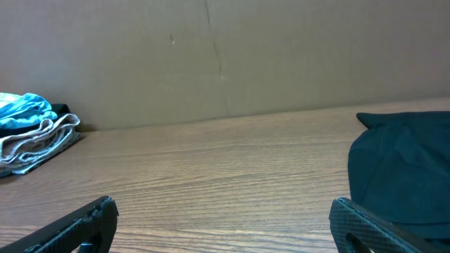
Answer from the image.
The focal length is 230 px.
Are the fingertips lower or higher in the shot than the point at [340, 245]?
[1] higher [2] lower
[1]
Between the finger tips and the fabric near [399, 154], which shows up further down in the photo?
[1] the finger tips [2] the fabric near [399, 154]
[1]
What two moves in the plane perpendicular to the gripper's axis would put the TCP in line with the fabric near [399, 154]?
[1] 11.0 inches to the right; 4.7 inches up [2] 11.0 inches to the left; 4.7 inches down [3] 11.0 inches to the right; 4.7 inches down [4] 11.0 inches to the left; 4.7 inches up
[3]
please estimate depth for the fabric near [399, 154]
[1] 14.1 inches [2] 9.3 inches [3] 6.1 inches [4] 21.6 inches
[1]
